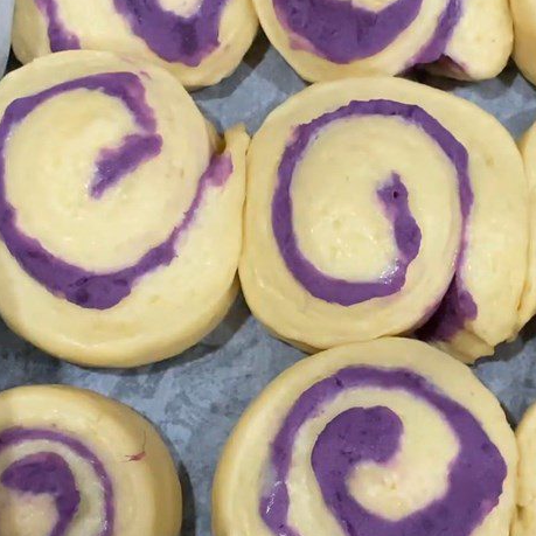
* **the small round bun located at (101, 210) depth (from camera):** 15 in
